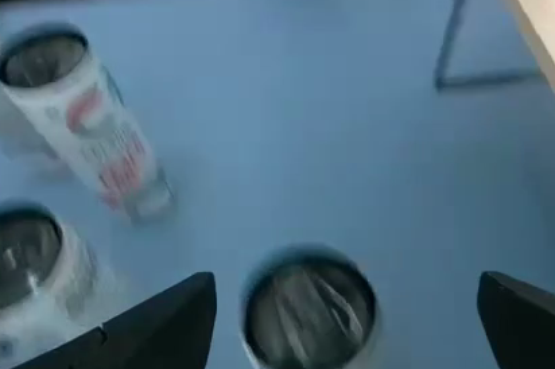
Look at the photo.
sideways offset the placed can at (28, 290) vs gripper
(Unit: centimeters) 13.6 centimeters left.
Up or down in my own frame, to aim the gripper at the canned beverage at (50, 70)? Up.
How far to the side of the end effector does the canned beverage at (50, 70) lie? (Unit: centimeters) 17.4 centimeters left.
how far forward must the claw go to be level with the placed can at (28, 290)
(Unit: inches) Approx. 2.9 inches.
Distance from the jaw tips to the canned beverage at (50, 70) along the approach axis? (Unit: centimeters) Approx. 19.3 centimeters.
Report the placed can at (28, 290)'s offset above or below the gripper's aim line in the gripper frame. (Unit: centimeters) 4.2 centimeters down.
